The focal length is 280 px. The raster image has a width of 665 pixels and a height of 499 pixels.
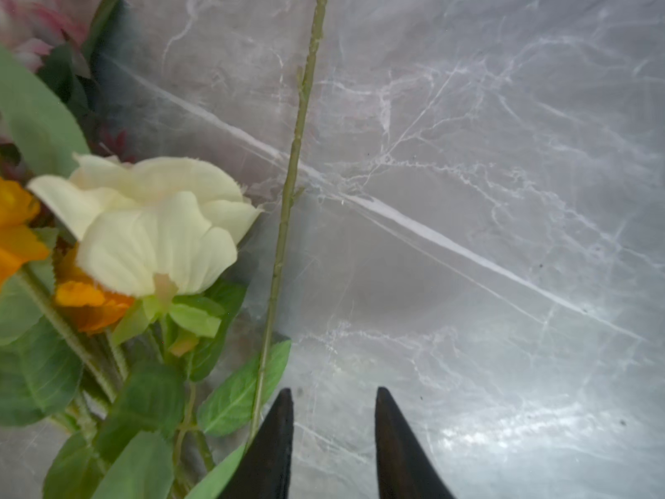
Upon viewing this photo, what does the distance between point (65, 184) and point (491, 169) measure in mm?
162

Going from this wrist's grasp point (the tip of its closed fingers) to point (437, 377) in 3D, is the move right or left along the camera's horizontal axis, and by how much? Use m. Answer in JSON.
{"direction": "right", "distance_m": 0.050}

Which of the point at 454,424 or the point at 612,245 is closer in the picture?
the point at 612,245

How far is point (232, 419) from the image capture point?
14.6cm

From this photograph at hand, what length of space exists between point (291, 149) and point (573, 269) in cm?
14.0

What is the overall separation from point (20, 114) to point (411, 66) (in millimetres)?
164

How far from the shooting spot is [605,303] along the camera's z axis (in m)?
0.115

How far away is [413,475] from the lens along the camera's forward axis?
6.6 cm

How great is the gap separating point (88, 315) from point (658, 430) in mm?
250

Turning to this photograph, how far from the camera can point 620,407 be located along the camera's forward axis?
11.7 centimetres

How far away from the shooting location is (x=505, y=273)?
0.124 m

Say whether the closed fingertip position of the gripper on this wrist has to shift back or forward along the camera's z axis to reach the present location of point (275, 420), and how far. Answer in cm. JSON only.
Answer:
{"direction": "back", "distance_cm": 1.9}

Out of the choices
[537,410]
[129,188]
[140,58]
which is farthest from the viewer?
[140,58]

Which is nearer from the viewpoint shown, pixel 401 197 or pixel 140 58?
pixel 401 197

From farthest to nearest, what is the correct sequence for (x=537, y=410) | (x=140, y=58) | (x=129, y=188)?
(x=140, y=58)
(x=537, y=410)
(x=129, y=188)

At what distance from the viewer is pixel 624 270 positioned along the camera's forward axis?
0.369ft

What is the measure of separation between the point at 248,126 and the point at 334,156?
0.052 metres

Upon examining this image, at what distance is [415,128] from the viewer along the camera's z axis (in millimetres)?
129

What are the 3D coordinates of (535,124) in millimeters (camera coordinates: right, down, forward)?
(86, -50, 116)

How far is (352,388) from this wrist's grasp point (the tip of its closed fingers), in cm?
5.6

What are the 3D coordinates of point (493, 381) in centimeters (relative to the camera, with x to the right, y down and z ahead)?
(7.5, 5.7, 12.9)

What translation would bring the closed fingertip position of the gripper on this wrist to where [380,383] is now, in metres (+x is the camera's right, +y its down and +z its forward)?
(0.023, 0.015, 0.048)

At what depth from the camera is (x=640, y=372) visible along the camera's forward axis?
0.373 ft

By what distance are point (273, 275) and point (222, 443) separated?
10.6cm

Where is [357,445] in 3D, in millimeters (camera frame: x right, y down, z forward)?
(13, 98, 150)

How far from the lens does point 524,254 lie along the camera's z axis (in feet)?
0.398

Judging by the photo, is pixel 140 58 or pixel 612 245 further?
pixel 140 58
